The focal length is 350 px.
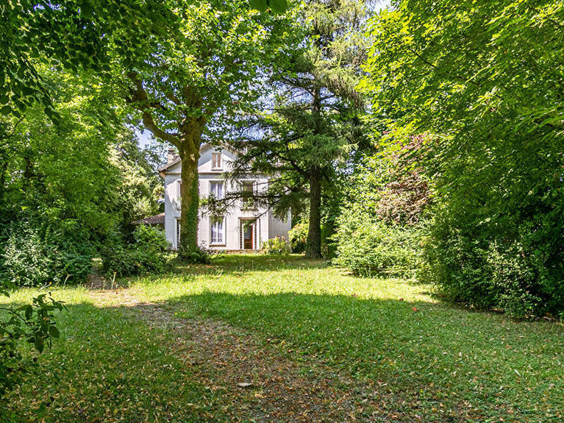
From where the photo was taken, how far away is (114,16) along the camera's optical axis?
12.2ft

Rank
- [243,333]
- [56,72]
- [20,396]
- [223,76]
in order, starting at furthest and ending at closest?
[223,76]
[56,72]
[243,333]
[20,396]

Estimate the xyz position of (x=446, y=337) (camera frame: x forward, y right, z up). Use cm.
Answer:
(641, 276, -219)

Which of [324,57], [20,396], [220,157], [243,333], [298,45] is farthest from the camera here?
[220,157]

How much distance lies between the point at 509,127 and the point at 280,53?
1120cm

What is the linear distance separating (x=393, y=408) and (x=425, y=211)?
29.3 feet

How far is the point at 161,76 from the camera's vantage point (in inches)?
548

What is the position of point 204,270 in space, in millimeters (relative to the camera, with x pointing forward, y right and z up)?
(14396, -3317, -2507)

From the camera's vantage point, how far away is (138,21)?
4.08 m

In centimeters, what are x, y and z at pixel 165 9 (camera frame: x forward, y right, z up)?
(396, -132, 222)

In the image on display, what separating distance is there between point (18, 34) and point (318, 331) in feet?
19.3

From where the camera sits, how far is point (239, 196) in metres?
20.9

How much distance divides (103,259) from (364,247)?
9933 millimetres

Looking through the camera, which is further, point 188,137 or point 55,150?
point 188,137

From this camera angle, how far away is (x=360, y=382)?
4404 millimetres

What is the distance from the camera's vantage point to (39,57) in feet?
12.0

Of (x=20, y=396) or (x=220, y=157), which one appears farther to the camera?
(x=220, y=157)

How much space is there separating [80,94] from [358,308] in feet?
41.7

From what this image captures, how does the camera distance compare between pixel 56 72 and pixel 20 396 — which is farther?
pixel 56 72

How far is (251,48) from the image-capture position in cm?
1310

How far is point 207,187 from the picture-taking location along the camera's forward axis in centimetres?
2879

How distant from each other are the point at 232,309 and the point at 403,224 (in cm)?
871

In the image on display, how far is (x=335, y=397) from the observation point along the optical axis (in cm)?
400
